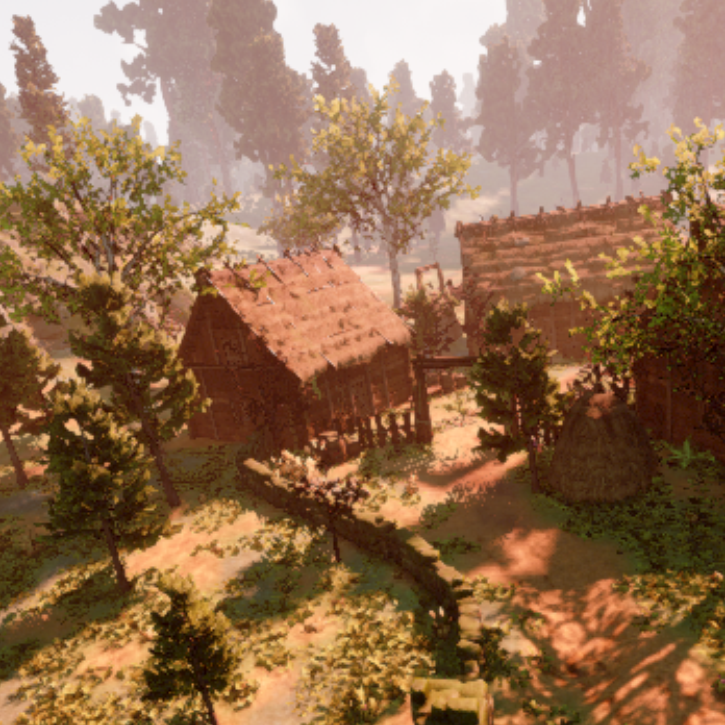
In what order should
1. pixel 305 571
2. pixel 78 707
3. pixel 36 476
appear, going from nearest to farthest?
1. pixel 78 707
2. pixel 305 571
3. pixel 36 476

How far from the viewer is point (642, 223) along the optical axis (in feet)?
129

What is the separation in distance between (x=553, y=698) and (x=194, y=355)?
2458cm

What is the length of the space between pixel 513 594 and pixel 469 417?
14.4 meters

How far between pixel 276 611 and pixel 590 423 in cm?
1085

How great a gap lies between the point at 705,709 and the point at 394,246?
40843mm

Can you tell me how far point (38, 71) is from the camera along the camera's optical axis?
71354mm

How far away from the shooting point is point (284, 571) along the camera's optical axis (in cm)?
1908

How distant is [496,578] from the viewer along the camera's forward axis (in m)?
17.0

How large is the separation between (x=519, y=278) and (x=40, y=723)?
32373 millimetres

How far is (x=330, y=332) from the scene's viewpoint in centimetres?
3116

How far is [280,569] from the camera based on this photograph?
19.1 metres

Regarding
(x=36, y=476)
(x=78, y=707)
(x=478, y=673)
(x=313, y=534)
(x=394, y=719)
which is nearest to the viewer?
(x=478, y=673)

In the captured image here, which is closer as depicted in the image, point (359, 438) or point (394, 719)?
point (394, 719)

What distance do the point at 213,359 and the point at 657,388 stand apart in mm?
19623

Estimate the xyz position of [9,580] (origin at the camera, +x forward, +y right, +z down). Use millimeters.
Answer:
(22059, -11573, 7282)

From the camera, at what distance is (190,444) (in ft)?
108

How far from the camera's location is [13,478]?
3241 cm

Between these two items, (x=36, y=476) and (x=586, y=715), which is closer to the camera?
(x=586, y=715)

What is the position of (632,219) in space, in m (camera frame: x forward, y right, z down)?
(39.54, 15.98, -8.19)

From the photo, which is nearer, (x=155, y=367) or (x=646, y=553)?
(x=646, y=553)

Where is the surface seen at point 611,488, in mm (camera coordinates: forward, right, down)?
(19693, 7677, 3925)

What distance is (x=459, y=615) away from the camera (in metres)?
13.9
